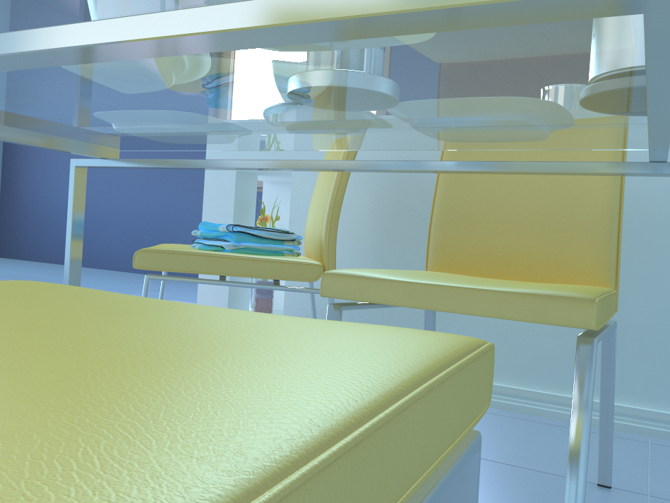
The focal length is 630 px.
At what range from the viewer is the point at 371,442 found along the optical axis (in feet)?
0.66

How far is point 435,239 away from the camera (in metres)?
1.25

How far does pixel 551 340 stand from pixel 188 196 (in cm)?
382

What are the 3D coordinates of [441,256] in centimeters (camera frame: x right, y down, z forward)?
(21, 1, 124)

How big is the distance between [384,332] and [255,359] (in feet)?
0.33

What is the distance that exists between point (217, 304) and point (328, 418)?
1949 mm

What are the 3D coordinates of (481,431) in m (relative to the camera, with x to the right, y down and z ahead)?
(0.34, 0.42, 1.46)

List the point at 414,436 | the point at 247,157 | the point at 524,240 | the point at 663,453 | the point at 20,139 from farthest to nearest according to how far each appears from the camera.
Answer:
the point at 247,157 → the point at 663,453 → the point at 524,240 → the point at 20,139 → the point at 414,436

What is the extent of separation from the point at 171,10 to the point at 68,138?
2.96ft

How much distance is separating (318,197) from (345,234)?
1.03 feet

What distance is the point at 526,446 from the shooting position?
53.7 inches

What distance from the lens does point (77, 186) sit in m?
1.29

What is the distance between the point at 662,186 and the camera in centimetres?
150

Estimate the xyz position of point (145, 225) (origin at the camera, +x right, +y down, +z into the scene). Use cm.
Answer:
(-156, -22, 516)

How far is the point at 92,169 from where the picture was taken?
544 cm

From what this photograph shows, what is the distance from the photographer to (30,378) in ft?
0.75

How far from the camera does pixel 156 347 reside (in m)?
0.29

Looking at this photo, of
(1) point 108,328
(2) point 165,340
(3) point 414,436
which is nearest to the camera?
(3) point 414,436

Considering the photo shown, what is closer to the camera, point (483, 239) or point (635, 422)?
point (483, 239)

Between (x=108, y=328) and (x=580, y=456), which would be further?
(x=580, y=456)

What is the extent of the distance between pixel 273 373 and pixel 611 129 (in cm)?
63

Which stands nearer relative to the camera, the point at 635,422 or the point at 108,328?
the point at 108,328

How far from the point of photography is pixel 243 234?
136 cm
